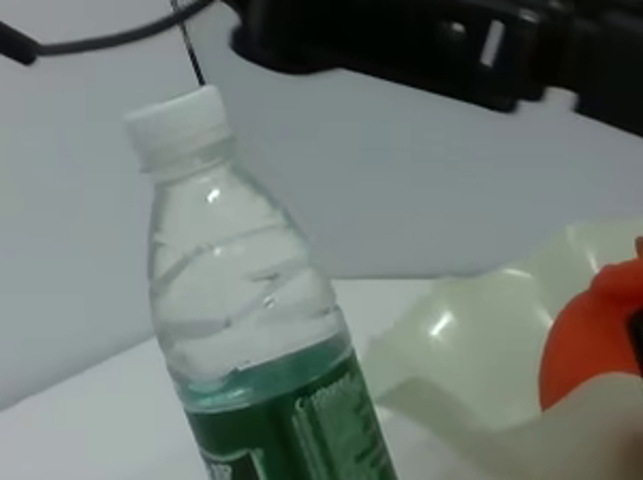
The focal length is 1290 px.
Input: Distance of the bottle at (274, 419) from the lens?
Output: 41.0 centimetres
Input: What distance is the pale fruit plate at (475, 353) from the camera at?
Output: 55.2 centimetres
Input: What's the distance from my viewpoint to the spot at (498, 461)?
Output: 43.8 centimetres
